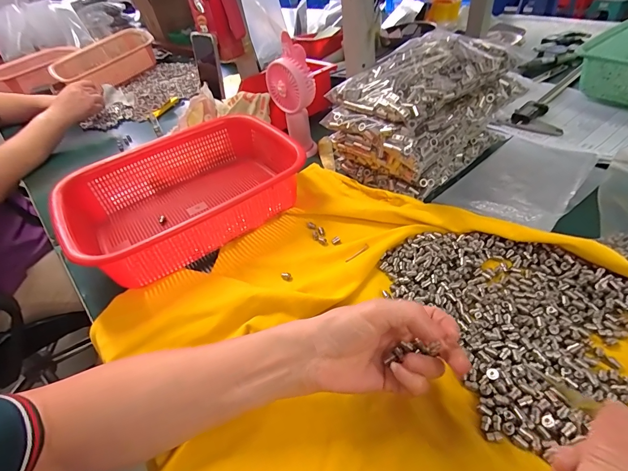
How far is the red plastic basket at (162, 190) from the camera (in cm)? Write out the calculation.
Endpoints: (60, 247), (303, 148)
True span: about 34.8 cm
Apparent span = sqrt((303 - 60)^2 + (247 - 148)^2) = 262 px
Focal length: about 340 px
Depth = focal length * true span / apparent span = 340 * 34.8 / 262 = 45.2 cm
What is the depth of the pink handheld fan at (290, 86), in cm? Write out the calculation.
Endpoints: (283, 31), (309, 157)
True span: about 20.0 cm
Apparent span = sqrt((309 - 283)^2 + (157 - 31)^2) = 129 px
Depth = focal length * true span / apparent span = 340 * 20.0 / 129 = 52.7 cm
